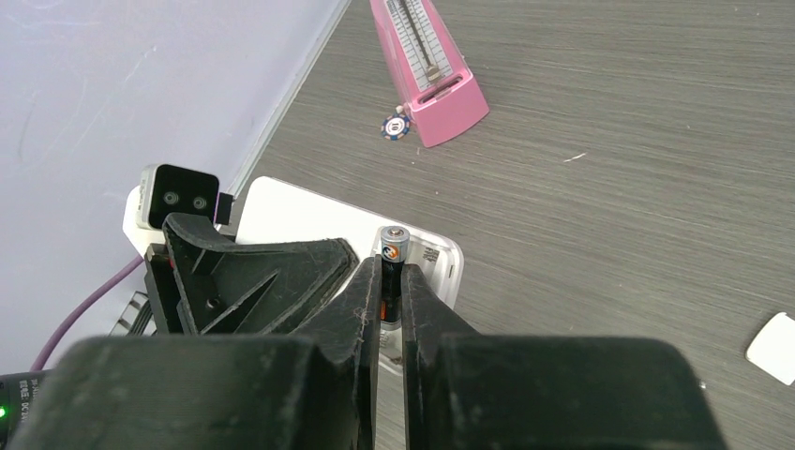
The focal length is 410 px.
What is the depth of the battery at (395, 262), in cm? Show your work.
Real span ≈ 3.6 cm
Endpoints: (395, 226), (395, 328)
Apparent span = 328 - 226 = 102 px
Depth = focal length · real span / apparent span = 410 · 3.6 / 102 = 14.5 cm
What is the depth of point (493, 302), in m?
0.42
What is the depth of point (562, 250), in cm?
41.6
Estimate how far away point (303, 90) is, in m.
0.64
